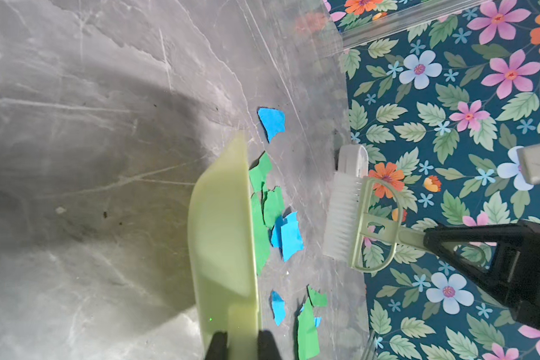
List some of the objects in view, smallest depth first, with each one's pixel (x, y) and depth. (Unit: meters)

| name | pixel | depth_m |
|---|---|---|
| green paper scrap | [261, 240] | 0.285 |
| green paper scrap | [258, 174] | 0.288 |
| blue paper scrap | [277, 303] | 0.291 |
| green paper scrap | [273, 204] | 0.312 |
| blue paper scrap | [273, 120] | 0.329 |
| blue paper scrap | [292, 242] | 0.332 |
| green paper scrap | [317, 299] | 0.399 |

